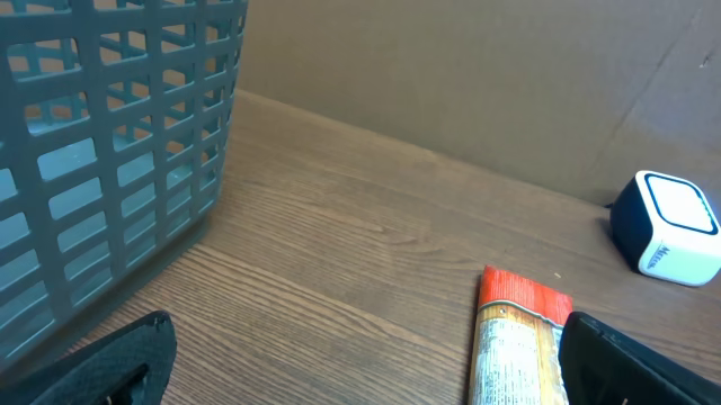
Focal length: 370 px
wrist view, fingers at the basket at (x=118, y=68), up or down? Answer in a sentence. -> As shown by the wrist cam, the gripper reaches the basket at (x=118, y=68) in aim by moving up.
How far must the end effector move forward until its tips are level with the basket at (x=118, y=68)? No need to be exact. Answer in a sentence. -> The remaining forward travel before the fingers are even with the basket at (x=118, y=68) is 4 inches.
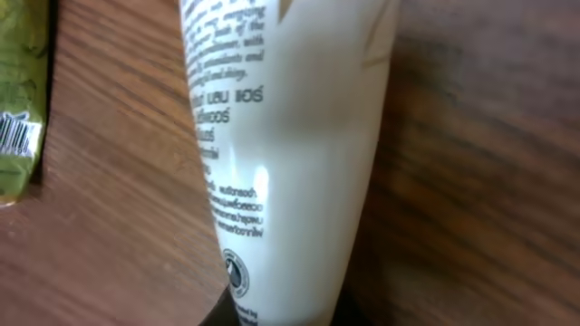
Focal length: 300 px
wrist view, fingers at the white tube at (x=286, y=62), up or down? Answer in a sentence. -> As shown by the wrist cam, the gripper reaches the white tube at (x=286, y=62) in aim by moving up.
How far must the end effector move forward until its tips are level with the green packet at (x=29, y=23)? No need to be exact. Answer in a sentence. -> The remaining forward travel before the fingers are even with the green packet at (x=29, y=23) is 2 inches.
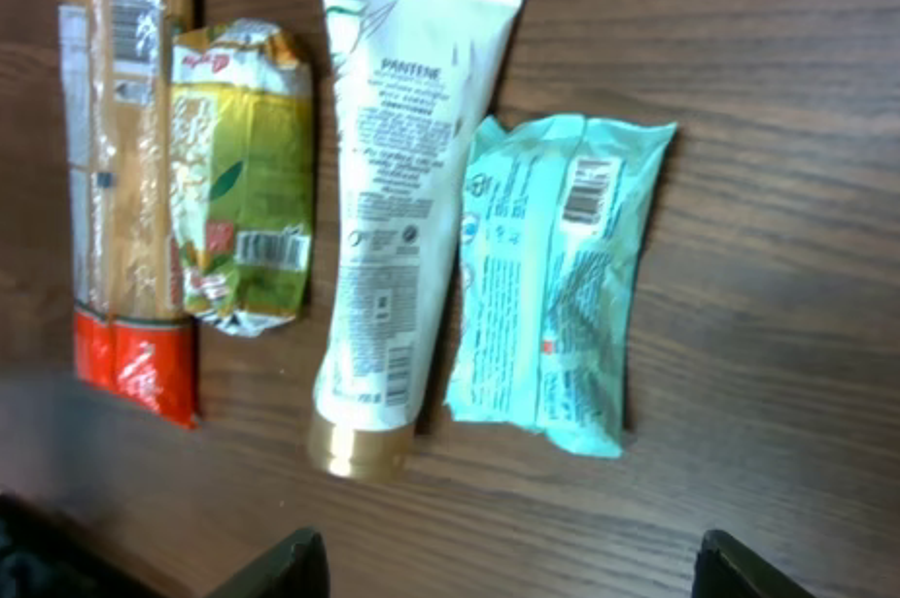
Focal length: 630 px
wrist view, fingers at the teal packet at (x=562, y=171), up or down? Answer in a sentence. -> As shown by the wrist cam, the gripper reaches the teal packet at (x=562, y=171) in aim by moving up.
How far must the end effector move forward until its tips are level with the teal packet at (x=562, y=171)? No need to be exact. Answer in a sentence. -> The remaining forward travel before the fingers are even with the teal packet at (x=562, y=171) is 6 inches.
